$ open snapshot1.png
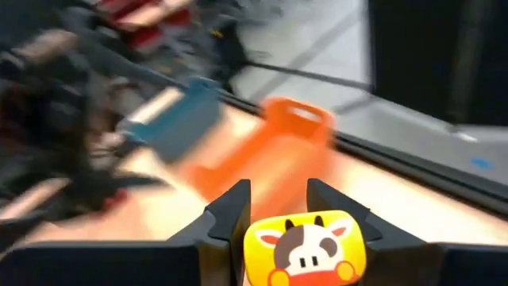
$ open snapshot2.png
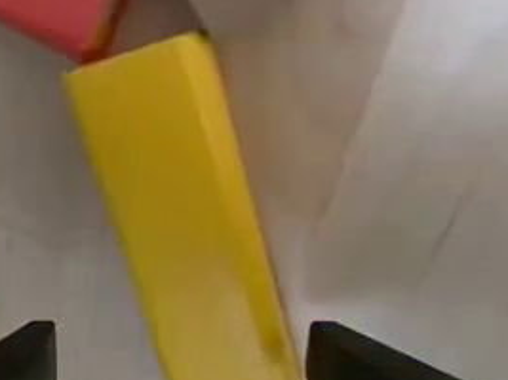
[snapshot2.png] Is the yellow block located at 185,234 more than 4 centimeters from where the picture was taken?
yep
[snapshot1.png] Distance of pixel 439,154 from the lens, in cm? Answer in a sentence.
The z-distance from the camera to pixel 439,154 is 123.1 centimeters.
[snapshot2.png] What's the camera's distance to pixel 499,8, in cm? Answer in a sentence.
Pixel 499,8 appears at a camera distance of 10.3 centimeters.
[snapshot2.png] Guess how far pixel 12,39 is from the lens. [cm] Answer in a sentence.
Relative to the camera, pixel 12,39 sits at a depth of 10.7 centimeters.
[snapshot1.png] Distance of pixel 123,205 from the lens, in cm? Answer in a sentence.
The distance between the lens and pixel 123,205 is 50.8 centimeters.
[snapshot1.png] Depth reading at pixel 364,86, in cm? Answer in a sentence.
Along the camera's viewing axis, pixel 364,86 is 179.2 centimeters out.
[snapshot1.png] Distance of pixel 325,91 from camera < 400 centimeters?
yep
